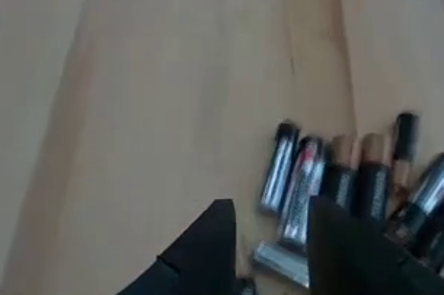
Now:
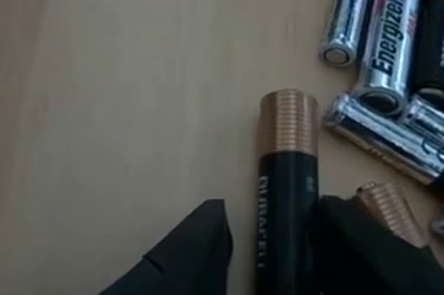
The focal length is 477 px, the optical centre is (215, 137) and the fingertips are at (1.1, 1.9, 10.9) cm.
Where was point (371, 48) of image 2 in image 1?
[288, 206]
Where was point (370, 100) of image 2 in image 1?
[284, 244]
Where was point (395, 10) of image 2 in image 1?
[305, 180]
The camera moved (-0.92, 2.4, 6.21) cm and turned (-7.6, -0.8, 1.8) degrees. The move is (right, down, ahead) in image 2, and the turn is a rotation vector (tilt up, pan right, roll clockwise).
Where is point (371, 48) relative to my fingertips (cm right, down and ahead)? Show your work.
Match in image 1: (288, 206)
Lens distortion: small
With the camera's turn undone = (288, 206) rotated by (7.6, 0.8, -1.8) degrees = (295, 140)
Disparity in y = 140 − 48 = 92 px
Pixels from centre = 140 − 137 = 3 px
Depth = (focal length × move down − pixels from centre × move ahead) ÷ disparity = (477 × 2.4 − 3 × 6.21) ÷ 92 = (1144.8 − 18.63) ÷ 92 = 1126.17 ÷ 92 = 12.2 cm
Right of the camera = (x − centre x) × depth ÷ focal length = (371 − 215) × 12.2 ÷ 477 = 4.0 cm
Down from the camera = (y − centre y) × depth ÷ focal length = (48 − 137) × 12.2 ÷ 477 = -2.3 cm
From the fingertips = (right, down, depth) − fingertips = (4.0, -2.3, 12.2) − (1.1, 1.9, 10.9) = (2.9, -4.2, 1.3) cm
Between the fingers? no
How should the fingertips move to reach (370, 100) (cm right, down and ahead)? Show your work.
Match in image 1: (284, 244)
Lens distortion: small
With the camera's turn undone = (284, 244) rotated by (7.6, 0.8, -1.8) degrees = (292, 177)
Disparity in x = 292 − 370 = -78 px
Pixels from centre = 292 − 215 = 77 px
Depth = (focal length × move right − pixels from centre × move ahead) ÷ disparity = (477 × (-0.92) − 77 × 6.21) ÷ (-78) = (-438.84 − 478.17) ÷ (-78) = -917.01 ÷ (-78) = 11.8 cm
Right of the camera = (x − centre x) × depth ÷ focal length = (370 − 215) × 11.8 ÷ 477 = 3.8 cm
Down from the camera = (y − centre y) × depth ÷ focal length = (100 − 137) × 11.8 ÷ 477 = -0.9 cm
From the fingertips = (right, down, depth) − fingertips = (3.8, -0.9, 11.8) − (1.1, 1.9, 10.9) = (2.7, -2.8, 0.9) cm
Between the fingers? no
